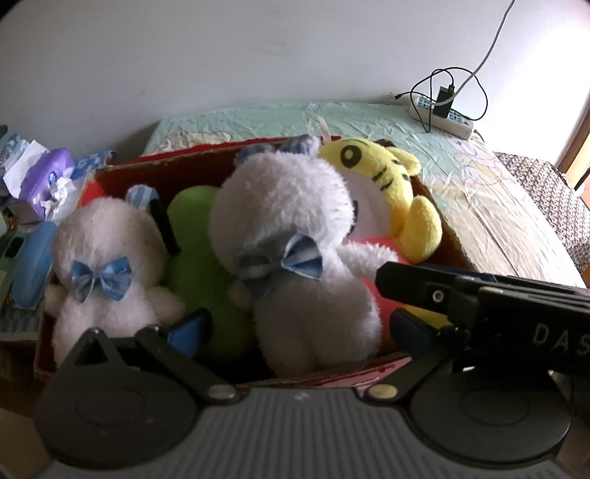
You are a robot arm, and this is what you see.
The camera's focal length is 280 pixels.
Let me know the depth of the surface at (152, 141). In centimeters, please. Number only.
45.2
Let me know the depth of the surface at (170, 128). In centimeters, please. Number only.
48.0
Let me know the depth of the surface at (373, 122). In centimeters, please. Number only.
52.8
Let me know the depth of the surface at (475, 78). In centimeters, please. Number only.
56.1
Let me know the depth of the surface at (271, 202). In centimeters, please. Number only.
12.1
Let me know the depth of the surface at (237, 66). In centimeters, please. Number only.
47.5
